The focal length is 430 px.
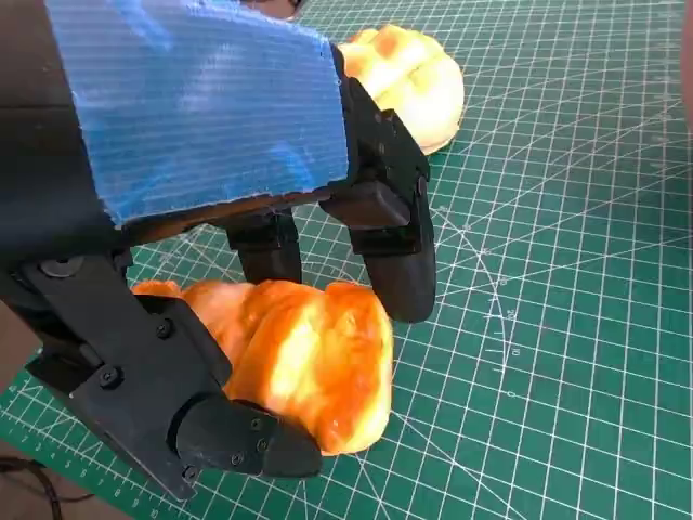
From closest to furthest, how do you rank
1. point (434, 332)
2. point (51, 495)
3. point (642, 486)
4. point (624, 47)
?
point (642, 486) → point (434, 332) → point (624, 47) → point (51, 495)

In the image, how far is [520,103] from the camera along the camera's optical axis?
0.24 m

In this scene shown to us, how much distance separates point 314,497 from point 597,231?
0.518 ft

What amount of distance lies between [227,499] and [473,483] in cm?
8.8

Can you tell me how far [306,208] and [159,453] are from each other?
6.42 inches

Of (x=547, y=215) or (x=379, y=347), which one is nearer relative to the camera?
(x=379, y=347)

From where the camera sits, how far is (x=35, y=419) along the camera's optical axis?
0.19 m

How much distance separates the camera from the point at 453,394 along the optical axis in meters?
0.16

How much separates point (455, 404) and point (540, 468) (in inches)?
1.32

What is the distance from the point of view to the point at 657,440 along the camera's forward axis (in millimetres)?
136

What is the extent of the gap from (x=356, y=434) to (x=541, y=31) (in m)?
0.27

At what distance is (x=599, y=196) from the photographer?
0.631 feet

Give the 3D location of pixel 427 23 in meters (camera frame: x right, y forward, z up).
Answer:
(0.059, 0.302, 0.172)

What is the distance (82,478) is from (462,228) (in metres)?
0.19

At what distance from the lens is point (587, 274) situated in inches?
6.80

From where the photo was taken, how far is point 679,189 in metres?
0.19

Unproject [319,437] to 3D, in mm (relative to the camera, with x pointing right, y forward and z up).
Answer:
(-7, 121, -50)

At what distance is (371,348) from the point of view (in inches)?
5.15

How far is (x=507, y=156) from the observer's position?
0.713ft

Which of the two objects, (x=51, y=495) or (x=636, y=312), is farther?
(x=51, y=495)

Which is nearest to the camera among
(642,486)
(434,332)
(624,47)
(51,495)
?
(642,486)

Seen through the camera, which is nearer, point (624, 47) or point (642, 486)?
point (642, 486)

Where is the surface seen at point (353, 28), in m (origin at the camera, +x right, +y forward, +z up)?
(0.006, 0.319, 0.177)
